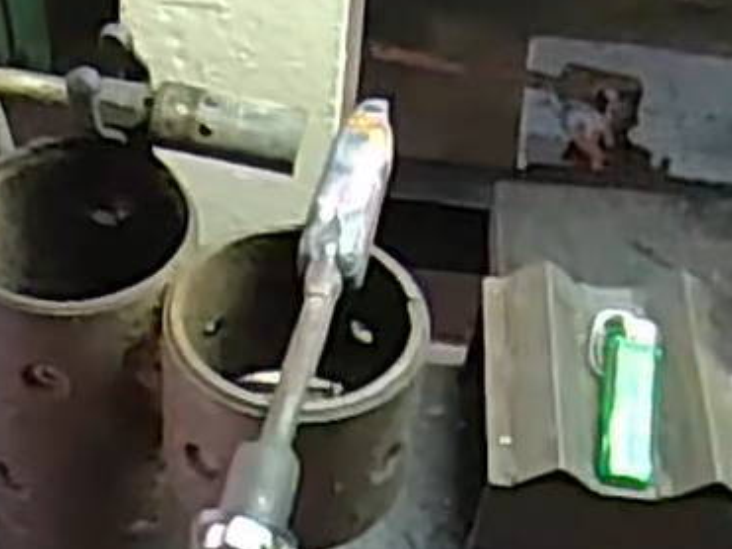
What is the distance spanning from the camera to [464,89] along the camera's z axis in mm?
2127

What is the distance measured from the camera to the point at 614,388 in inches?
26.34

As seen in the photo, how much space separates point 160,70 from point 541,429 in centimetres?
31.8

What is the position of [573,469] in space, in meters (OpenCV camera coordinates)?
(0.087, 0.082, 0.641)

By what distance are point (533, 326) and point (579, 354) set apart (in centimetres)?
2.4

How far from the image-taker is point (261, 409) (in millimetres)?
458

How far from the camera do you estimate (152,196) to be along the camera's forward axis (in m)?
0.539

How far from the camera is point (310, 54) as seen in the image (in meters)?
0.812

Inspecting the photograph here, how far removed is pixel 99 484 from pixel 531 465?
192mm

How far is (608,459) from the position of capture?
0.647 meters

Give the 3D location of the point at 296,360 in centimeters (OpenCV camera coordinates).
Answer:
(-2.2, 2.7, 46.4)

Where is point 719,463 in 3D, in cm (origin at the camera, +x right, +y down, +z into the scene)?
(14.8, 7.9, 64.4)

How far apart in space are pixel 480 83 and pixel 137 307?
169.7 centimetres

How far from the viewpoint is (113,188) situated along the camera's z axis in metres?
0.559

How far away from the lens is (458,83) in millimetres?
2117

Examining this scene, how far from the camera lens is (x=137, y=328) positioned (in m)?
0.501
